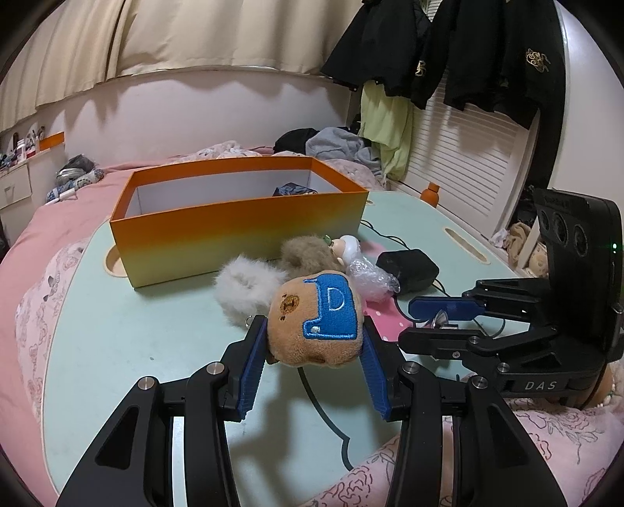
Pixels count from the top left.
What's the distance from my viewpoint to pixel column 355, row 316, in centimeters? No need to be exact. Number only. 11
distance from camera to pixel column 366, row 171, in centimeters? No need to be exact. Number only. 113
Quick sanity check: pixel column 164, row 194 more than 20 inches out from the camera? no
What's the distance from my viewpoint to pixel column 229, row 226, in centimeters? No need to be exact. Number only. 18
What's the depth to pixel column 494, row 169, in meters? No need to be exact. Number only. 0.64
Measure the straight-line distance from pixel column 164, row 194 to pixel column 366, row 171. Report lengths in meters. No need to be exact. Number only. 1.06
